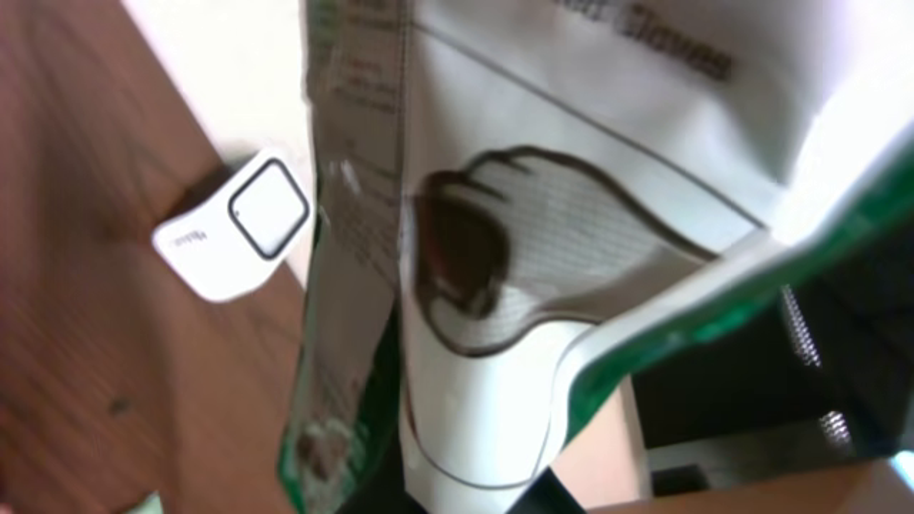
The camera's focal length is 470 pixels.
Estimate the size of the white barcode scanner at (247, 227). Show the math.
Real size ≈ 13.7 cm
Opposite edges: (181, 276), (302, 188)
Size in pixels = √((302 - 181)² + (276 - 188)²) = 150 px
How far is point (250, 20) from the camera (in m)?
0.429
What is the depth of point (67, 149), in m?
0.335
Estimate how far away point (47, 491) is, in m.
0.269
